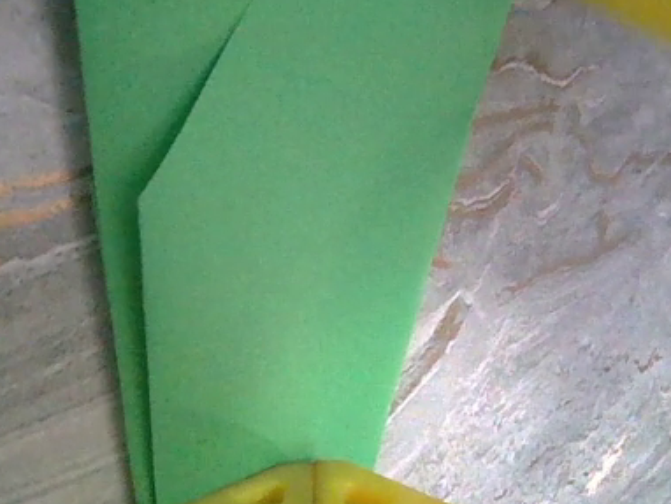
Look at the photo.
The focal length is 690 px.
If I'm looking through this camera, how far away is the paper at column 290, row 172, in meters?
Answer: 0.076 meters
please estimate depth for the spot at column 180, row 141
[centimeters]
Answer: 6.5 centimeters
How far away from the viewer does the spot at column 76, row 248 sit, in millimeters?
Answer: 64 millimeters
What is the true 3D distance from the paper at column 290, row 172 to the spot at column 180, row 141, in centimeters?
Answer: 1.5 centimeters
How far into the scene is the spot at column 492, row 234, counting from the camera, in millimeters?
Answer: 111 millimeters
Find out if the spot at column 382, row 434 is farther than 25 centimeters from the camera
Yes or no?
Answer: no
